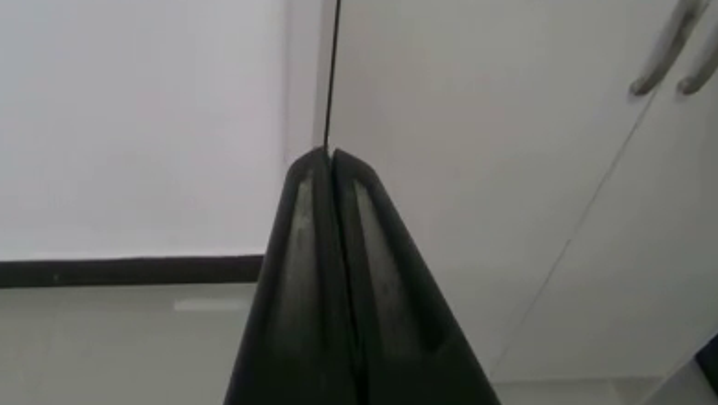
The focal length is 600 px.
| the spot at (x=630, y=188) depth from viewpoint | 50.0 cm |
| the spot at (x=48, y=308) behind the spot at (x=475, y=127) (depth) | 40.4 cm |
| line length the spot at (x=630, y=262) to the spot at (x=37, y=129) | 63.7 cm |
| the spot at (x=619, y=17) z-depth | 37.8 cm |
